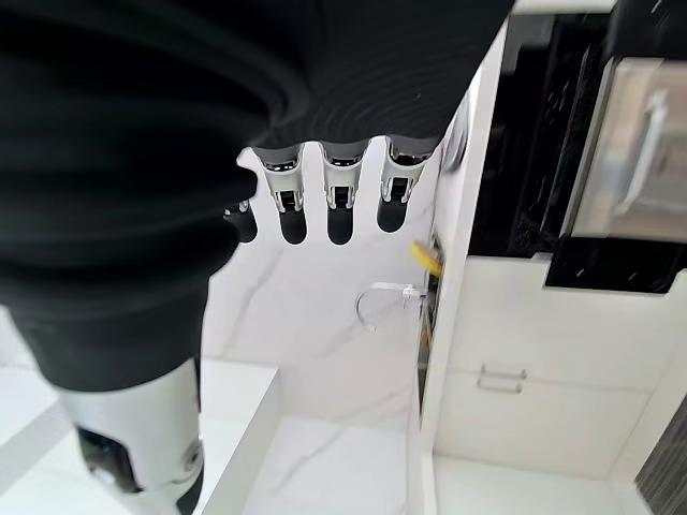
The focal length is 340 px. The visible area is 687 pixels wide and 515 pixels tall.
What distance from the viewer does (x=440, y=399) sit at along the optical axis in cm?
105.3

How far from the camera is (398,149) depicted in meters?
0.121

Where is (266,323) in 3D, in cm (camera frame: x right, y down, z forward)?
(-23.9, 19.7, 134.6)

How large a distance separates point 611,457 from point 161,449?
4.700 feet

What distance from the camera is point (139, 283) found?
5.3 centimetres

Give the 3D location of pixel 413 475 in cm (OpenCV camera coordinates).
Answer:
(30.2, 70.3, 118.6)

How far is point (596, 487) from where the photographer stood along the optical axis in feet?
3.448

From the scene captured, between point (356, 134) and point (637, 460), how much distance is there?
1.459m

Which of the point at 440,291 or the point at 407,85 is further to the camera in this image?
the point at 440,291

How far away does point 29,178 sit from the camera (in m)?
0.049

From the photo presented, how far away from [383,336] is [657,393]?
2.567 ft

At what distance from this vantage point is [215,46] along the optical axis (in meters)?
0.053

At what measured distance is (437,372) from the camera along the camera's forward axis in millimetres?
932

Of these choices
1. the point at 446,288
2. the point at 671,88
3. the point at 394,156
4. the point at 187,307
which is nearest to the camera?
the point at 187,307

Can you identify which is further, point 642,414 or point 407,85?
point 642,414

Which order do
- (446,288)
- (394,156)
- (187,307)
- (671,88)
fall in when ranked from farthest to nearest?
(446,288), (671,88), (394,156), (187,307)

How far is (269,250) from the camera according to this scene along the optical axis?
1193 mm

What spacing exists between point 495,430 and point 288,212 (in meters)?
1.173

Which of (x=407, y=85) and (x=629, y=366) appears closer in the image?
(x=407, y=85)

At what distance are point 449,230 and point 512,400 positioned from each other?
1.946 feet

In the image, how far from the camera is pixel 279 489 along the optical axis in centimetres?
133.4

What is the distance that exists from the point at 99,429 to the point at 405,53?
0.093 meters

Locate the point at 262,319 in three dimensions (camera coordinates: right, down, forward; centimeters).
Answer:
(-25.5, 17.9, 133.7)
